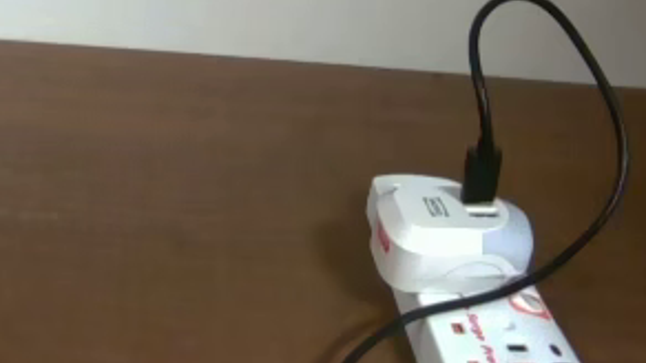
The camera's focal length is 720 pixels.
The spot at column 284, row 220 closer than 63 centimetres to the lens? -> Yes
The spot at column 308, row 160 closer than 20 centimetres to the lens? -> No
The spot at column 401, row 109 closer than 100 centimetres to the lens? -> Yes
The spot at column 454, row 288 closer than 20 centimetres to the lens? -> No
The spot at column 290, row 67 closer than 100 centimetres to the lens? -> Yes
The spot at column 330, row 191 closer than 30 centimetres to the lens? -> No
